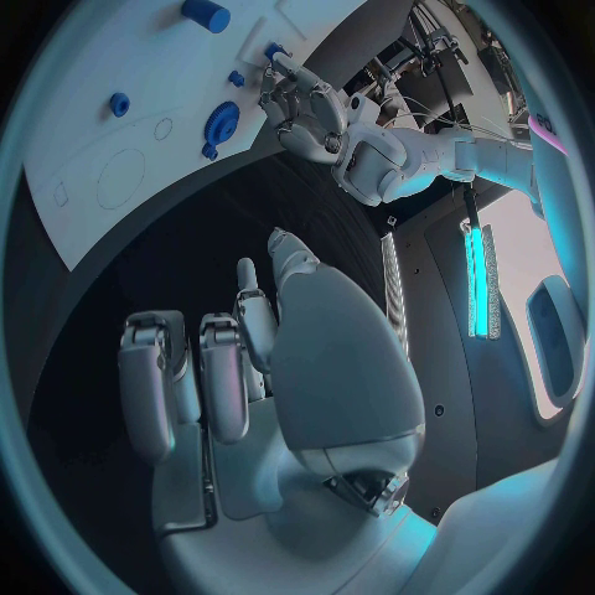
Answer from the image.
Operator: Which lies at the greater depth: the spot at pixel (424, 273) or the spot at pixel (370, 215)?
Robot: Between the spot at pixel (424, 273) and the spot at pixel (370, 215), the one lying at greater depth is the spot at pixel (370, 215).
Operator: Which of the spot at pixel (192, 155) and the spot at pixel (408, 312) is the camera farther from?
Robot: Measured from the camera, the farther of the spot at pixel (192, 155) and the spot at pixel (408, 312) is the spot at pixel (408, 312).
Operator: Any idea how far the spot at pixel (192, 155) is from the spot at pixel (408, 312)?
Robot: The spot at pixel (192, 155) and the spot at pixel (408, 312) sit about 1.91 metres from each other.
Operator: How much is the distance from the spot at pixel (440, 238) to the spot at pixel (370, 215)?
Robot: The direct distance between the spot at pixel (440, 238) and the spot at pixel (370, 215) works out to 1.27 metres.
